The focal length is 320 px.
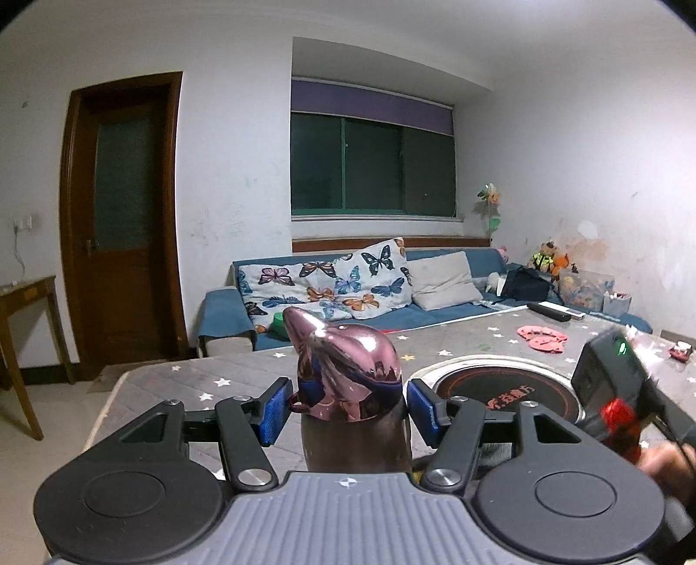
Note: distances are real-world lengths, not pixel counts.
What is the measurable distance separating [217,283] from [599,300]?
9.329 ft

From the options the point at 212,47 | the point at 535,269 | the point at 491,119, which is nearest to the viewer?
the point at 212,47

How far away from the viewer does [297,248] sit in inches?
100.06

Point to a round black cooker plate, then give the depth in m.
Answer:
[500,391], 0.475 m

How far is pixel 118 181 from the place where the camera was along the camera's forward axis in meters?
1.87

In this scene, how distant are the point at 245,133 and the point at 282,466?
225.1 cm

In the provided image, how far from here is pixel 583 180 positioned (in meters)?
2.04

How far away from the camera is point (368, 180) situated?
3134mm

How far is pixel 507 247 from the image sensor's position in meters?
3.02

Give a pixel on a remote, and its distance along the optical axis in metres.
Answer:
(548, 311), 0.847 metres

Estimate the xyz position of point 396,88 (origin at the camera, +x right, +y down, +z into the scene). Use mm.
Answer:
(514, -2353, 2892)

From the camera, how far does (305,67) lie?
2408mm

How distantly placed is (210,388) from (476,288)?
2579mm

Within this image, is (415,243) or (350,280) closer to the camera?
(350,280)

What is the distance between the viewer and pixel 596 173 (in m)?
1.91

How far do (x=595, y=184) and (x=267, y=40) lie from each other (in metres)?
2.85

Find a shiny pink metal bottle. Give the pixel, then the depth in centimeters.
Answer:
(348, 374), 11.8 centimeters

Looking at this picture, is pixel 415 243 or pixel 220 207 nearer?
pixel 220 207

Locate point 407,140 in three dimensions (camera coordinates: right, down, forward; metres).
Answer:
(0.641, -1.830, 3.203)

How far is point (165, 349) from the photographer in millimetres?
2263
